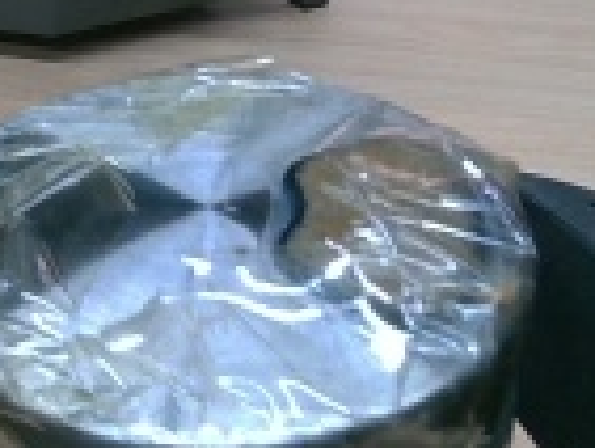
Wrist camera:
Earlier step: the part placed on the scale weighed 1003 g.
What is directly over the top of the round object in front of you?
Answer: Clear, crinkled plastic film
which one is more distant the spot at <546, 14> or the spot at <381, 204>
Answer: the spot at <546, 14>
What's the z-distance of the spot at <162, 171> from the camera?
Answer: 3.4 inches from the camera.
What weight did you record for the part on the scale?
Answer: The recorded weight was 1003 g.
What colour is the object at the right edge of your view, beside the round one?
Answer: It is black.
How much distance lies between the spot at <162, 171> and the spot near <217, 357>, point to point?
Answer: Around 0.9 inches.
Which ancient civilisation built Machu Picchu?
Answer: The Inca
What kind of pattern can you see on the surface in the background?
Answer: It has a fine wood-grain pattern.
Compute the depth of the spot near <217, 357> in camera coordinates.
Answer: 2.8 inches or so.
